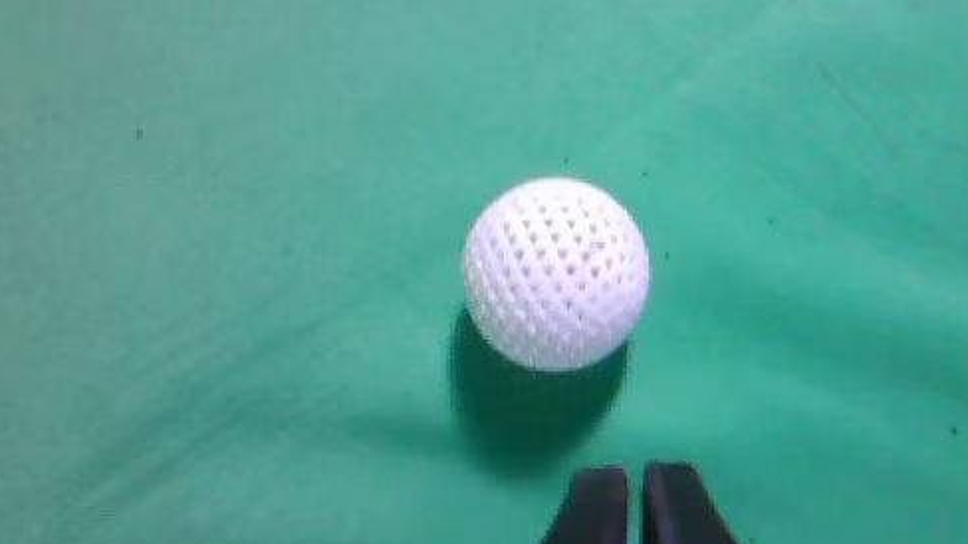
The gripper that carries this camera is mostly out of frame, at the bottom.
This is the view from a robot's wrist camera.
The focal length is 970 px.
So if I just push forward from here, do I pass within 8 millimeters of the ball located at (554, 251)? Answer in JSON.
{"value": false}

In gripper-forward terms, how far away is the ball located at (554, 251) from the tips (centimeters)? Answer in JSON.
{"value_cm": 7.9}

